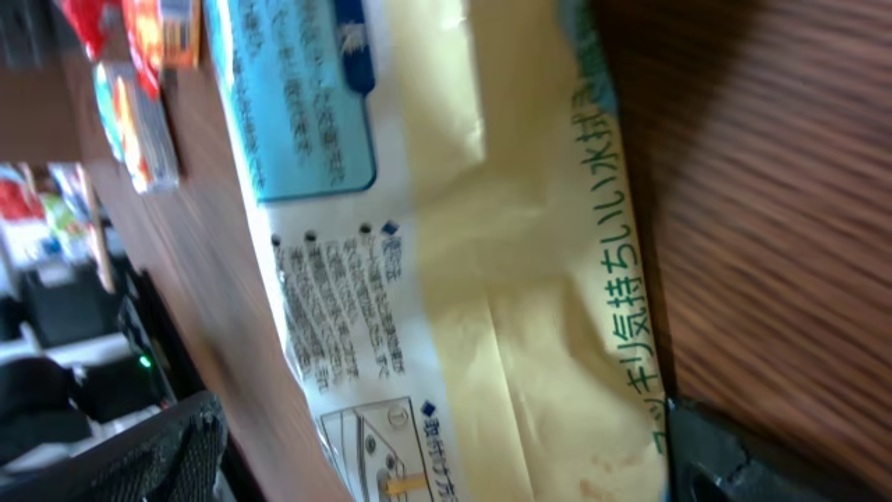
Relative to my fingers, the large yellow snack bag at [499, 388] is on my right.
